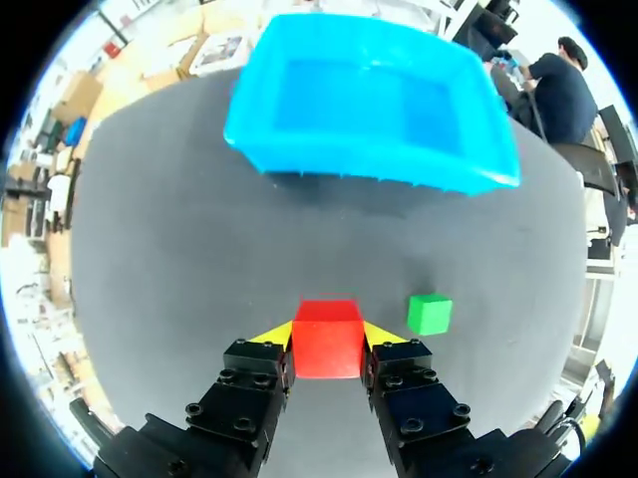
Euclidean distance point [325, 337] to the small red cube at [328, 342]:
0.3 centimetres
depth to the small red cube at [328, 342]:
8.9 centimetres
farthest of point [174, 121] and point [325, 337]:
point [174, 121]
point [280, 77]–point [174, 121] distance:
13.4 centimetres
